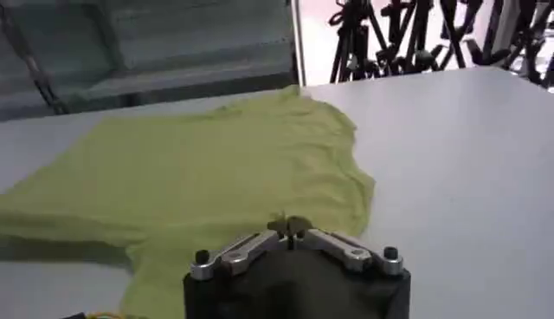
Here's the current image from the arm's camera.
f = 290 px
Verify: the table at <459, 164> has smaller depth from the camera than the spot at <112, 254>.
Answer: No
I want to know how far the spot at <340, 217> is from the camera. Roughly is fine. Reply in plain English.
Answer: 11 inches from the camera.
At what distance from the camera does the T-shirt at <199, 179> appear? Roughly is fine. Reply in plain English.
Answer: The camera is 15 inches from the T-shirt at <199, 179>.
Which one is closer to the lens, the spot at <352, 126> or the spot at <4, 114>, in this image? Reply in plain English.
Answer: The spot at <352, 126>.
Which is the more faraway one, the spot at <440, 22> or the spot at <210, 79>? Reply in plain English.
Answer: I think the spot at <440, 22>.
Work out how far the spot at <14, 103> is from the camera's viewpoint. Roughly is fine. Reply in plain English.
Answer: About 48 inches from the camera.
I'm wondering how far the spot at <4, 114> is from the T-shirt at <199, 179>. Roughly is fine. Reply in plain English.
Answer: About 79 inches.
